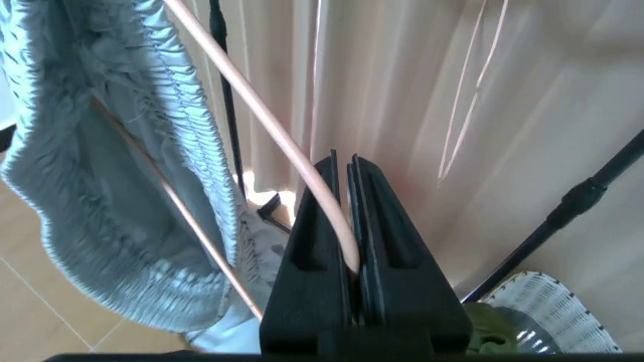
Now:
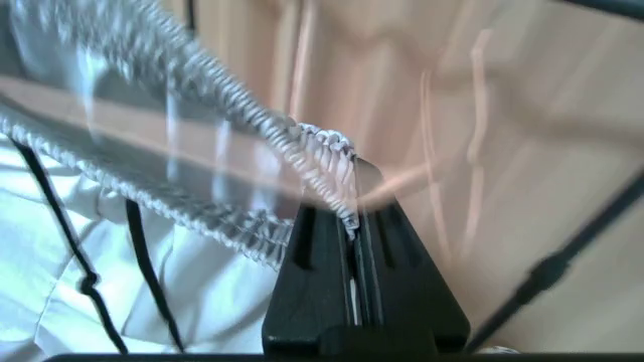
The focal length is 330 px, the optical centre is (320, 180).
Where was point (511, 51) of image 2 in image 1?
out of view
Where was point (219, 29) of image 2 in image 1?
out of view
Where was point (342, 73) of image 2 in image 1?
[373, 15]
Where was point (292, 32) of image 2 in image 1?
out of view
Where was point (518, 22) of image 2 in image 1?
out of view
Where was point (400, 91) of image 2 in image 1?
[436, 28]
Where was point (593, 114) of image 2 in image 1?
out of view
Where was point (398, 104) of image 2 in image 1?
[433, 42]
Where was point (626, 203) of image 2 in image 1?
out of view
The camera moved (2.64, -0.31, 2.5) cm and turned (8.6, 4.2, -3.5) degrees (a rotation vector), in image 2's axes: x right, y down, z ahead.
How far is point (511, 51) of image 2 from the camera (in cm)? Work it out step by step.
In image 1: out of view, so can't triangulate
Estimated depth ~ 50.9 cm
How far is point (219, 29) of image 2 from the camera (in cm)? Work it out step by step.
In image 1: out of view, so can't triangulate
Estimated depth ~ 71.1 cm
